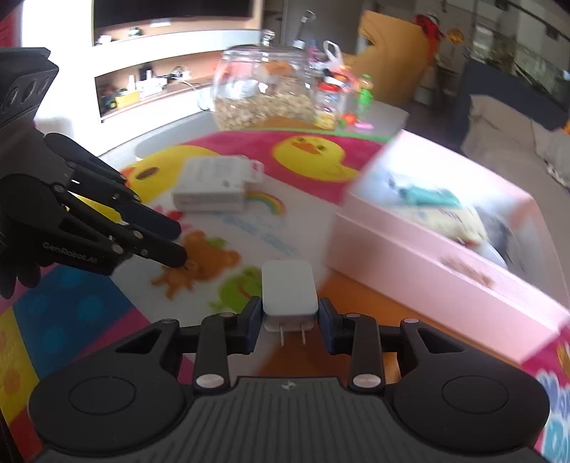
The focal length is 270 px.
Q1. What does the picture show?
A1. A black gripper holds a small white object with two metal pins above a colourful cartoon mat, with an open pink box, a glass jar and another robot gripper nearby.

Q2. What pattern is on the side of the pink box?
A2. It has a pattern of small purple flowers.

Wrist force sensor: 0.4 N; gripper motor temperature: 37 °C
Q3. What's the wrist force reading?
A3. The wrist force sensor reads 0.4 N.

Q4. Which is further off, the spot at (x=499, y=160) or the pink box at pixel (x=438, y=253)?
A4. The spot at (x=499, y=160) is the more distant one.

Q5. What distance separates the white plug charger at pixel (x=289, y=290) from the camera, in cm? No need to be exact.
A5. It's 14 cm away.

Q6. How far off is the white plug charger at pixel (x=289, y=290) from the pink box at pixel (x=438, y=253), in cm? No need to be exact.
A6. ~10 cm

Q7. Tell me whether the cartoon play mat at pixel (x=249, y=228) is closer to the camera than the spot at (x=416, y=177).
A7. Yes.

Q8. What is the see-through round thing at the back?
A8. It is a glass jar with something pale inside.

